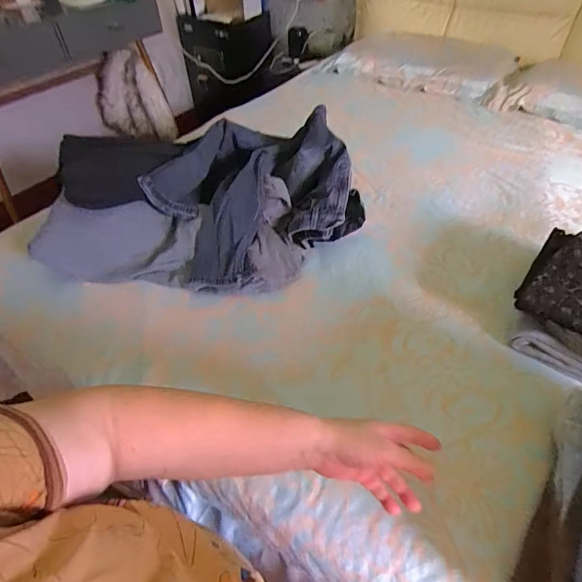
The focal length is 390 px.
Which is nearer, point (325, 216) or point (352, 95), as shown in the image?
point (325, 216)

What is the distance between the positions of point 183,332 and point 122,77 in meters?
1.93

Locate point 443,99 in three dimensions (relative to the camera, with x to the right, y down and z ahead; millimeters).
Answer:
(614, -768, 1574)

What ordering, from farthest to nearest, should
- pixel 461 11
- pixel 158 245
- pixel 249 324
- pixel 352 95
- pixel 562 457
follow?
pixel 461 11 → pixel 352 95 → pixel 158 245 → pixel 249 324 → pixel 562 457

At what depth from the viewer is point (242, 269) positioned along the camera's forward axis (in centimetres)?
79.7

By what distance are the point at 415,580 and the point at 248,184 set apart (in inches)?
31.55

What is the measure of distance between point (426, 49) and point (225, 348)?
1.60 meters

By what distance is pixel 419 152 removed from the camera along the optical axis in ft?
4.03

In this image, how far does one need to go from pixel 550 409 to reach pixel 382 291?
0.36 m

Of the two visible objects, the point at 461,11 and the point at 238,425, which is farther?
the point at 461,11

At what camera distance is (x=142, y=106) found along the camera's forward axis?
231.6 centimetres

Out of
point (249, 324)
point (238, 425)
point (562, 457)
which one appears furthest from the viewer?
point (249, 324)

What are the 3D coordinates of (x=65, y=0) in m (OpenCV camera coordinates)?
(-0.950, -1.224, 1.755)

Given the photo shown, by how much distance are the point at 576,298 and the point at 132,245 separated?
881 millimetres

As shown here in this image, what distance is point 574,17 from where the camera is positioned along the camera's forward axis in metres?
1.72

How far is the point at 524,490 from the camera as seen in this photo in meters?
0.51

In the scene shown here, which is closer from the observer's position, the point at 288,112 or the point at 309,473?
the point at 309,473

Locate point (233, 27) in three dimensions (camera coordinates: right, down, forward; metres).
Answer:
(-0.344, -1.585, 2.444)

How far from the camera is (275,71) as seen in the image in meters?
2.41

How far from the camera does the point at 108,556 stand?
26.7 cm

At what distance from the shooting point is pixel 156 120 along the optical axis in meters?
2.42

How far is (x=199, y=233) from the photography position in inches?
35.12

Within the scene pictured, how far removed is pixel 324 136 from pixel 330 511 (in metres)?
0.75
